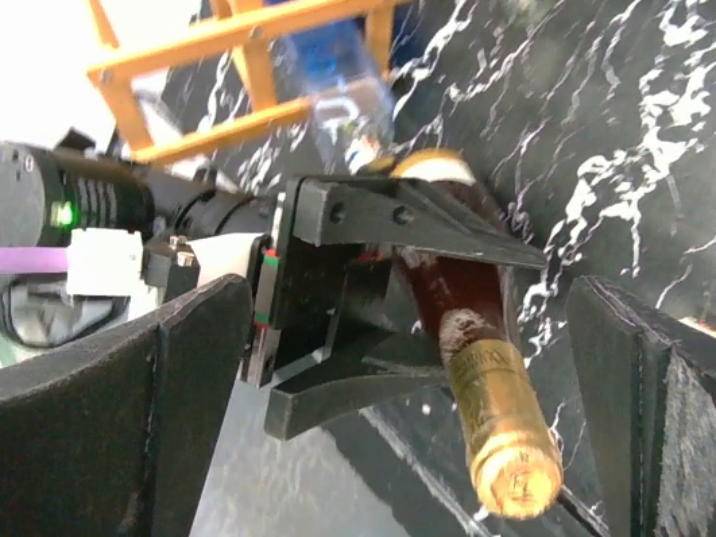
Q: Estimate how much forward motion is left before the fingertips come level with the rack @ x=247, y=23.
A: About 28.6 cm.
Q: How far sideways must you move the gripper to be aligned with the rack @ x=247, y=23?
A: Estimate: 12.4 cm to the left.
